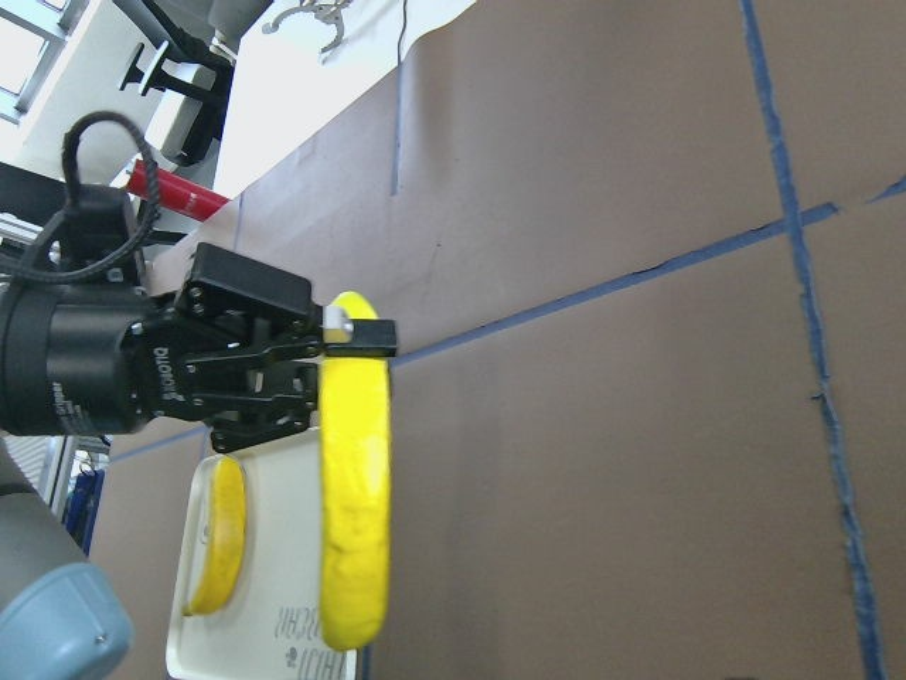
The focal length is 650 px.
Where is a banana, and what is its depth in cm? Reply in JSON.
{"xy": [221, 567], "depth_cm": 75.4}
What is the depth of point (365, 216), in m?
0.780
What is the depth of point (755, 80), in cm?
45.3
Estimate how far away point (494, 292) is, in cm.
58.4
